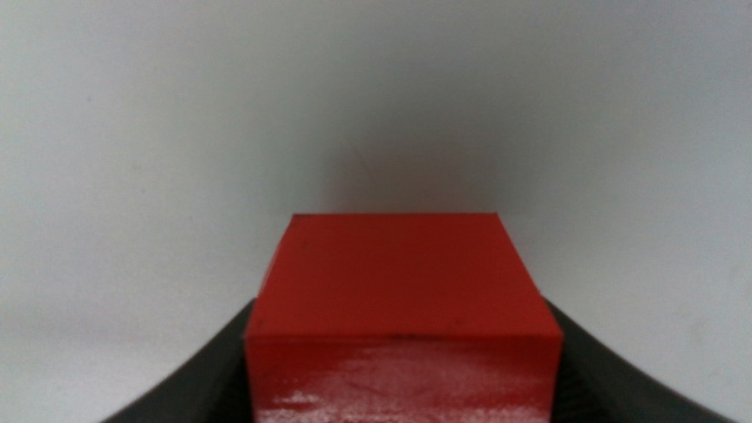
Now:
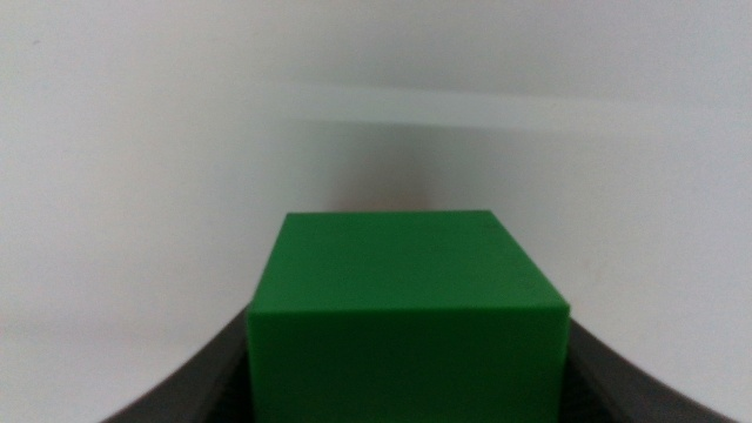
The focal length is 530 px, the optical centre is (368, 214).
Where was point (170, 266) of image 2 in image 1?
[82, 203]
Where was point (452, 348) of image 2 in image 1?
moved
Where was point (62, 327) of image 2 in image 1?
out of view
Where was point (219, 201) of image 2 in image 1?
[157, 102]
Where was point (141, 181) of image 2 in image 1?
[22, 57]
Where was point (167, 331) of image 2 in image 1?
[84, 301]
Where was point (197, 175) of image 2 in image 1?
[119, 53]
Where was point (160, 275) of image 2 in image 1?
[66, 217]
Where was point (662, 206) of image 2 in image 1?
out of view
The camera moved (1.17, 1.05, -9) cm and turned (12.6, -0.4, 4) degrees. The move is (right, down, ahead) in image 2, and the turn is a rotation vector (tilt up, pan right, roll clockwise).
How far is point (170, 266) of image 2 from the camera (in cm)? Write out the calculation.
In image 1: (82, 203)
Lens distortion: small
Without the rotation = (82, 203) rotated by (-12.6, 0.4, -4) degrees = (84, 341)
Shift in x = 84 - 170 = -86 px
Pixels from centre = 84 - 368 = -284 px
Depth = (focal length × move right - pixels from centre × move ahead) / shift = (530 × 1.17 - (-284) × (-9)) / (-86) = (620.1 - 2556) / (-86) = -1935.9 / (-86) = 22.5 cm
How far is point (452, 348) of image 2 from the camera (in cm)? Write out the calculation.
In image 1: it moved, so can't triangulate
Depth by eye ≈ 9.4 cm
